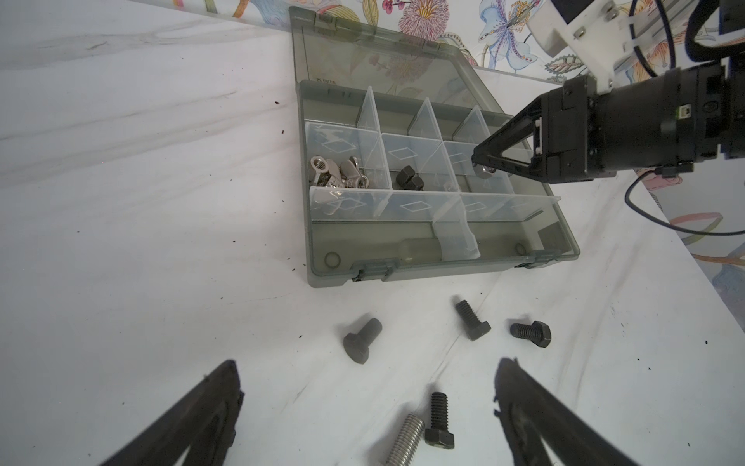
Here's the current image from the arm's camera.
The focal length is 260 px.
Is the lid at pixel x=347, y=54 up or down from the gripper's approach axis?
Up

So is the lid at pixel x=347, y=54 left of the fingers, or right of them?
Left

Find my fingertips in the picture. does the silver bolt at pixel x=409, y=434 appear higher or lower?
Lower

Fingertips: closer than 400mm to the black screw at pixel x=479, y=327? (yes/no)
Yes

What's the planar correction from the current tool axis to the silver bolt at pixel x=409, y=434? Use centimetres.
Right 3.3cm, down 13.3cm

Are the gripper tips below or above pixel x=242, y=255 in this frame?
Below

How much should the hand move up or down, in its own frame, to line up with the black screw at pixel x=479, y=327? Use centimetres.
Down 10.2cm

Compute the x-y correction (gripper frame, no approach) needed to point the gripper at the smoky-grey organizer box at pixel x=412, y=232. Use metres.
Right 0.052m, down 0.048m

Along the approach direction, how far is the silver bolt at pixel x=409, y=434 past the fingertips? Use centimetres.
Roughly 4.9cm

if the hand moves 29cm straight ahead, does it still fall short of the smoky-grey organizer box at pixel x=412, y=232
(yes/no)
No

